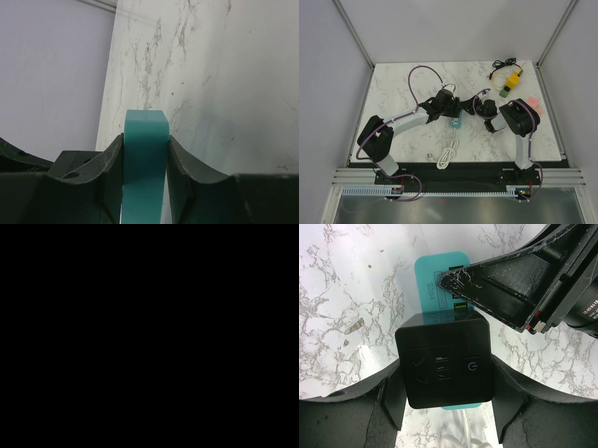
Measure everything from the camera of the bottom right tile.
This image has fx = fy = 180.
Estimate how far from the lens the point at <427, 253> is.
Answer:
22.2 cm
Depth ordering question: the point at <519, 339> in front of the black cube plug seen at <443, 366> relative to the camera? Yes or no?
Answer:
no
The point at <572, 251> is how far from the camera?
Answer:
12.5 cm
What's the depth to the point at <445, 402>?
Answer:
12.3 cm
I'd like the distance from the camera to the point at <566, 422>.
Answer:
5.2 cm
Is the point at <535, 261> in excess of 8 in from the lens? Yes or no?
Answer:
no
